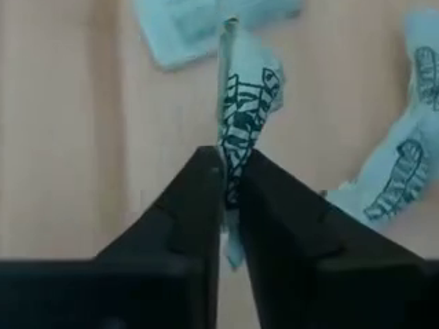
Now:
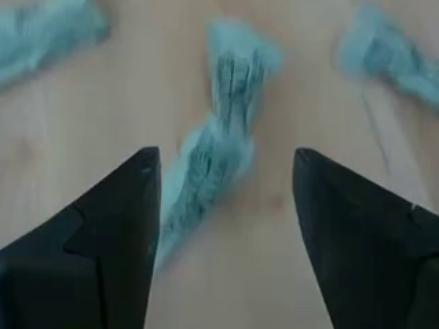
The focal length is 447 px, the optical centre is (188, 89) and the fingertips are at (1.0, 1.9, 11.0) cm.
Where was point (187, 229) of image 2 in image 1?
[394, 214]
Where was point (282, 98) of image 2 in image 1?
out of view
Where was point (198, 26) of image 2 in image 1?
[387, 13]
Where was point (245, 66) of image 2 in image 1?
out of view
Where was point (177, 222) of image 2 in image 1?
[387, 206]
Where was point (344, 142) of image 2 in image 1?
out of view
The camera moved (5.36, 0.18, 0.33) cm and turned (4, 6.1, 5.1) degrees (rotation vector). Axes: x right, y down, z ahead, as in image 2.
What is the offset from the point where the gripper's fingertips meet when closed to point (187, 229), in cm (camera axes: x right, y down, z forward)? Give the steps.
Same point in image 1: (394, 214)
Lens distortion: small
With the camera's turn undone = (394, 214) rotated by (-4, -6.1, -5.1) degrees = (354, 226)
Shift in x = 354 - 187 = 167 px
Pixels from centre = 354 - 188 = 166 px
Depth = (focal length × move right - pixels from centre × move ahead) / shift = (447 × 5.36 - 166 × 0.33) / 167 = (2395.92 - 54.78) / 167 = 2341.14 / 167 = 14.0 cm
Right of the camera = (x - centre x) × depth / focal length = (187 - 188) × 14.0 / 447 = 0.0 cm
Down from the camera = (y - centre y) × depth / focal length = (229 - 89) × 14.0 / 447 = 4.4 cm
From the fingertips = (right, down, depth) - fingertips = (0.0, 4.4, 14.0) - (1.0, 1.9, 11.0) = (-1.0, 2.5, 3.0) cm
Would the fingertips close on that exact spot? no
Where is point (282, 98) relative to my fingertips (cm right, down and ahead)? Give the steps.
Same point in image 1: out of view, so can't triangulate
Estimated depth ≈ 17.4 cm
Right of the camera = (x - centre x) × depth / focal length = (282 - 188) × 17.4 / 447 = 3.7 cm
Down from the camera = (y - centre y) × depth / focal length = (98 - 89) × 17.4 / 447 = 0.4 cm
From the fingertips = (right, down, depth) - fingertips = (3.7, 0.4, 17.4) - (1.0, 1.9, 11.0) = (2.7, -1.5, 6.4) cm
Would the fingertips close on that exact spot? no
